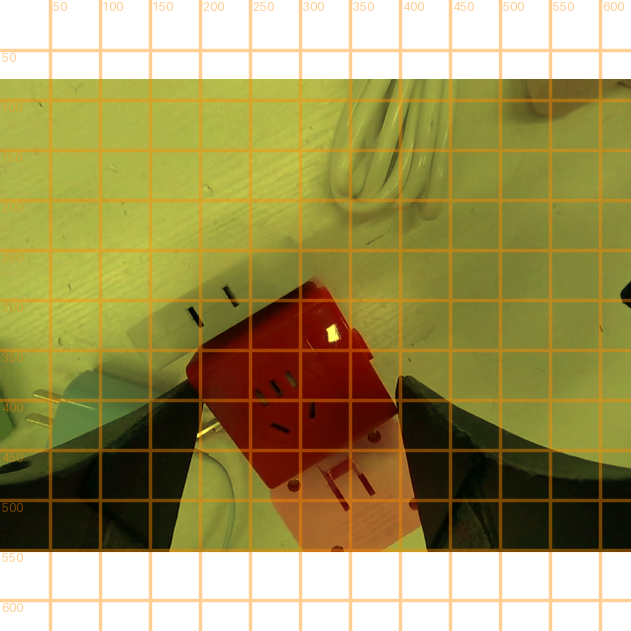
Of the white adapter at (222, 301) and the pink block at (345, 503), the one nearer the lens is the white adapter.
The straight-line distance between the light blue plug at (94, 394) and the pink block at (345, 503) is 0.12 meters.
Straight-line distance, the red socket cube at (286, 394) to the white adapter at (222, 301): 0.04 meters.
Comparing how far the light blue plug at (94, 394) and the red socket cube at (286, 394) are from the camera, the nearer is the red socket cube.
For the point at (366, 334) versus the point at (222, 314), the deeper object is the point at (366, 334).
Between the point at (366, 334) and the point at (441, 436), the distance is 0.11 meters.
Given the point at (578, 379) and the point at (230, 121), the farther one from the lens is the point at (578, 379).
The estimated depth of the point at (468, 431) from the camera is 0.09 meters.
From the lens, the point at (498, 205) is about 0.19 meters away.
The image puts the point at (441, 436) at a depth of 0.10 meters.
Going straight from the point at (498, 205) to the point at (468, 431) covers 0.14 meters.
